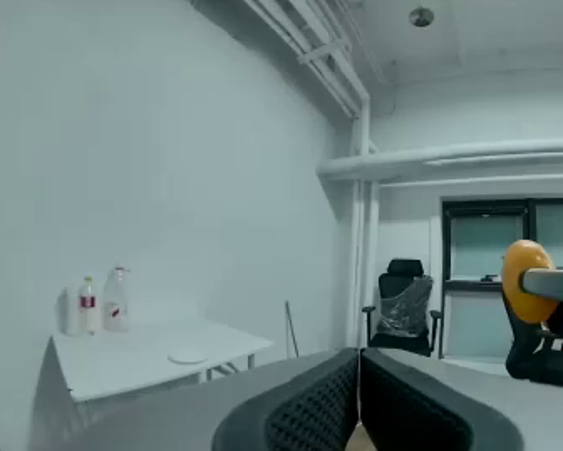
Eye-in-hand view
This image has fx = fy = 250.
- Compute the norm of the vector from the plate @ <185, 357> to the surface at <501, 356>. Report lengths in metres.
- 2.83 metres
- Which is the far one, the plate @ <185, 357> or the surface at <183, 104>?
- the surface at <183, 104>
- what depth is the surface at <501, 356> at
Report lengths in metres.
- 1.76 metres
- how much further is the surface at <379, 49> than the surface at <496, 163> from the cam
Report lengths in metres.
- 0.81 metres
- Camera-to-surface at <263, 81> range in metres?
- 1.99 metres
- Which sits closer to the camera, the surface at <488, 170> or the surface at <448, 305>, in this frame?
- the surface at <488, 170>
